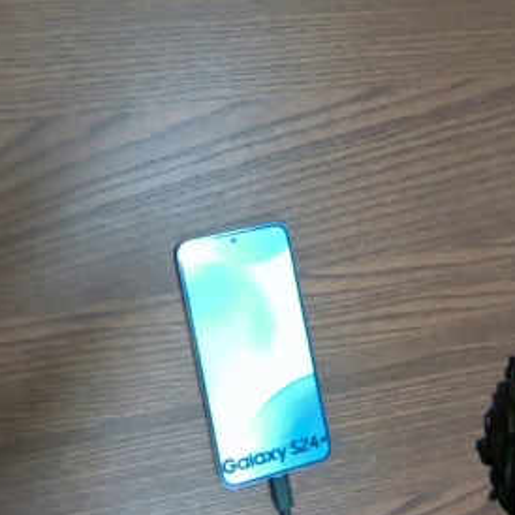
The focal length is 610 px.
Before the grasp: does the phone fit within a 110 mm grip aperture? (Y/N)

Y.

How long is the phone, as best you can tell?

158 mm.

